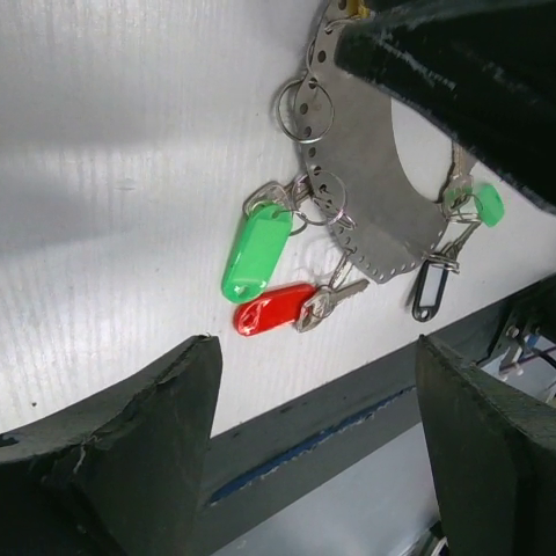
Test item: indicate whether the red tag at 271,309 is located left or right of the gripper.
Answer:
Left, judging by the image.
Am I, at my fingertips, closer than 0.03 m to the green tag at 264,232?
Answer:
No
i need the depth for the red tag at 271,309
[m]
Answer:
About 0.244 m.
